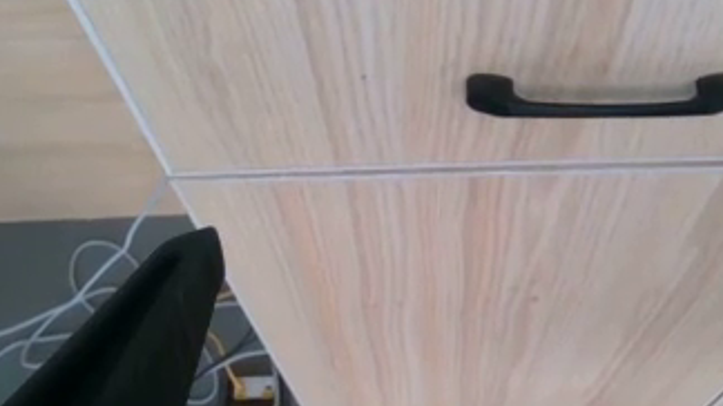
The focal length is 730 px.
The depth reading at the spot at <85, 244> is 127 centimeters.
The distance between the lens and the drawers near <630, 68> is 34 centimeters.
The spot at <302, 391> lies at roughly 71 centimeters from the camera.
